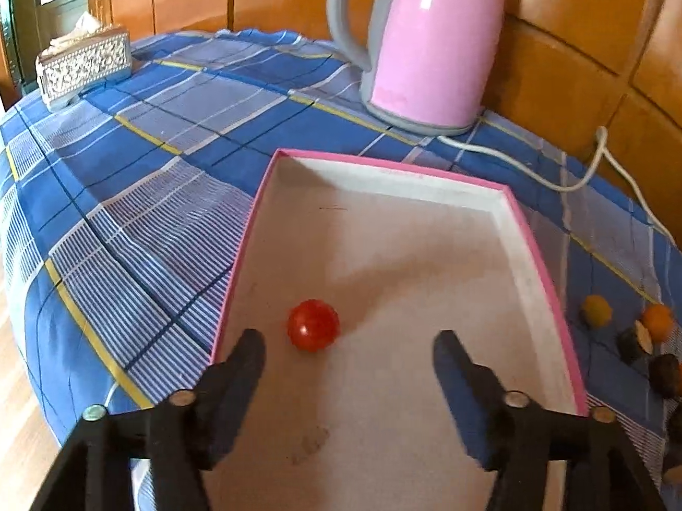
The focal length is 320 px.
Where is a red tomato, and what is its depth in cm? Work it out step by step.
Pixel: (313, 322)
Edges: (290, 339), (335, 311)
Apparent span = √((335 - 290)² + (339 - 311)²) = 53 px
True span ≈ 2.6 cm
Depth = focal length × true span / apparent span = 320 × 2.6 / 53 = 15.7 cm
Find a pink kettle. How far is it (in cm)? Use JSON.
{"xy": [427, 58], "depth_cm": 26.2}
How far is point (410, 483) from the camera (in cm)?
11.8
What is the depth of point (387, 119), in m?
0.319
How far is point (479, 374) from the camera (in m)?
0.082
